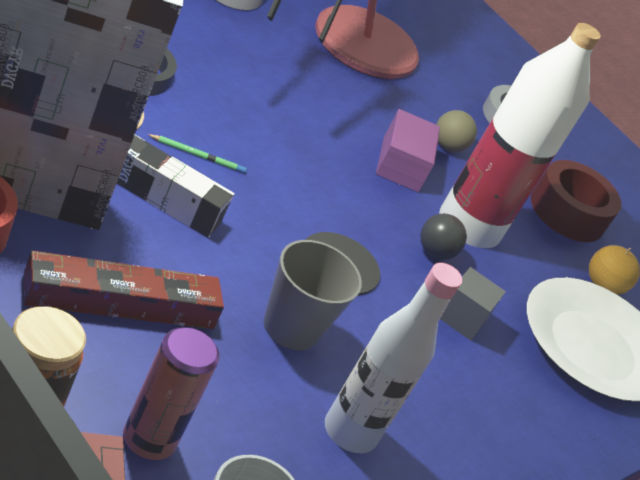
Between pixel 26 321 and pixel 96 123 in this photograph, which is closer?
pixel 26 321

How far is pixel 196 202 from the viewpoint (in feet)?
4.784

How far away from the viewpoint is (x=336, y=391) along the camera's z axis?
4.524ft

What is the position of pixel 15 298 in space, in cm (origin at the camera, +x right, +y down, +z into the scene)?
(-30.3, 5.8, 130.4)

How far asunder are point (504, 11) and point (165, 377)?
2789 mm

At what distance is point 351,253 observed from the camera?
155.0 centimetres

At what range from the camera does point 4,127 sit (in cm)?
132.6

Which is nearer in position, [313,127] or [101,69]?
[101,69]

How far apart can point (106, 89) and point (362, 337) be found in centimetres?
39.7

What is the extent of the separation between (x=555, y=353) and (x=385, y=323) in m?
0.363

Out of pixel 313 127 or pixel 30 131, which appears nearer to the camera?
pixel 30 131

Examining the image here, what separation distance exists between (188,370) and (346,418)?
226mm

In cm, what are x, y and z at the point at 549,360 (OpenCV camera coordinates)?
(27.1, 14.2, 155.0)

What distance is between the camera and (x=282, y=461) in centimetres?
128.1

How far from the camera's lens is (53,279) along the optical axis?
4.238 feet

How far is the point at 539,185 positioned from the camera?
1.773 meters

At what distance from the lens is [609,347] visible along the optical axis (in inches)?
63.23
